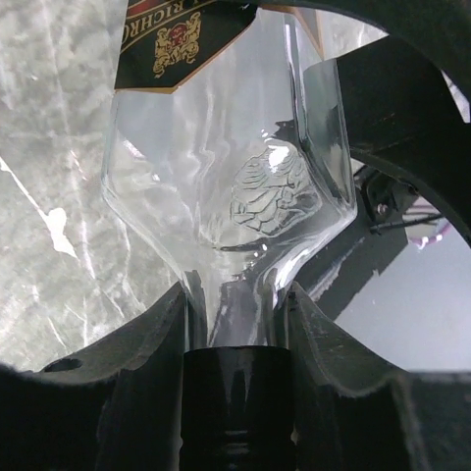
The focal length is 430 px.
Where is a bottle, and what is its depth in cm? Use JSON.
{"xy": [229, 183], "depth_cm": 11.3}
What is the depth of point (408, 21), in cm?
7.6
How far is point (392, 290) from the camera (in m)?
0.52
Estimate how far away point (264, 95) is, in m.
0.11
